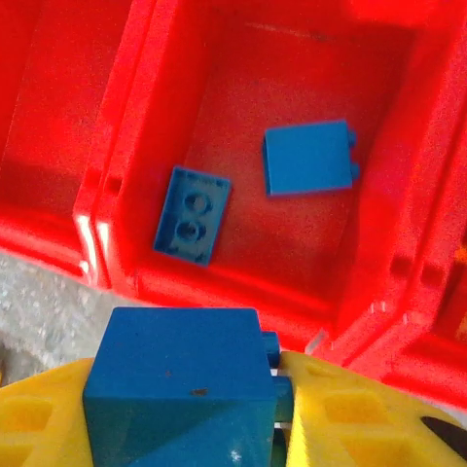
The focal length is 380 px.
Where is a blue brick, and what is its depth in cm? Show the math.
Location: (197, 197)
Edge pixels: (179, 257), (203, 173)
Apparent span = sqrt((203 - 179)^2 + (257 - 173)^2) = 87 px
True span ≈ 4.6 cm
Distance from the camera = focal length * true span / apparent span = 380 * 4.6 / 87 = 20.1 cm
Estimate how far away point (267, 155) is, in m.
0.19
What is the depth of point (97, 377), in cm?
7.7
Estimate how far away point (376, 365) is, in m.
0.16
